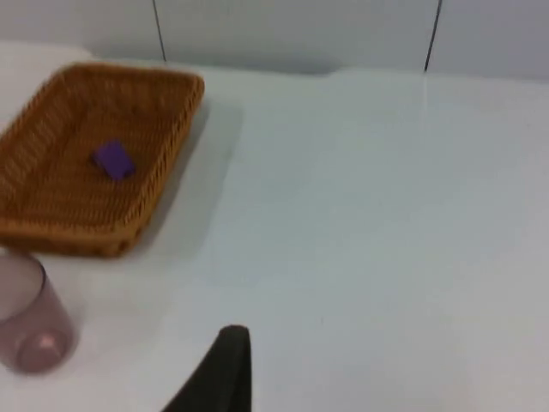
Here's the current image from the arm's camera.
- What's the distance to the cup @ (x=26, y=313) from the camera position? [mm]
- 405 mm
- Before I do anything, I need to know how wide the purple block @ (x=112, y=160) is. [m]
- 0.035 m
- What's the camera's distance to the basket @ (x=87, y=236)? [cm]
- 50.0 cm
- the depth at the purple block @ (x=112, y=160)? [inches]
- 24.2 in
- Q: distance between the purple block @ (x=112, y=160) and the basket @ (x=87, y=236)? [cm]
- 14.4 cm
